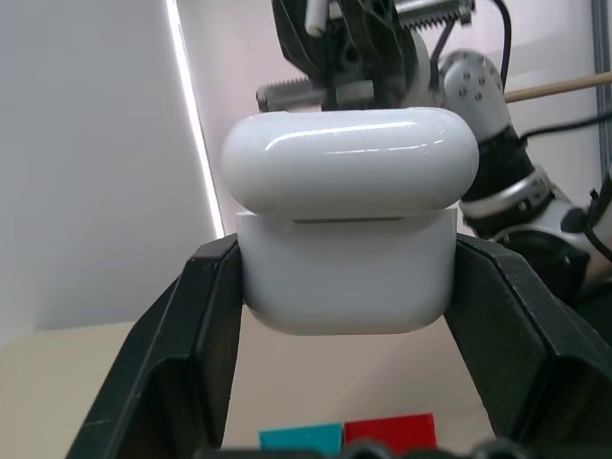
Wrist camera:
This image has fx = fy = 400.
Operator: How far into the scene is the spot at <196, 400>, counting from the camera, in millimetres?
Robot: 63 millimetres.
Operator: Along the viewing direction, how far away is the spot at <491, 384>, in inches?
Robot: 2.8 inches.
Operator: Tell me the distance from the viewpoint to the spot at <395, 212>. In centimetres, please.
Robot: 7.7 centimetres.
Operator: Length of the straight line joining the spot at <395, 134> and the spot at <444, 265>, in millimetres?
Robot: 31 millimetres.
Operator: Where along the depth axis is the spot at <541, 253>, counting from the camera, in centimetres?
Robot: 29.1 centimetres.
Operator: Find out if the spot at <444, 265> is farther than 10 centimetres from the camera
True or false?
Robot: False.
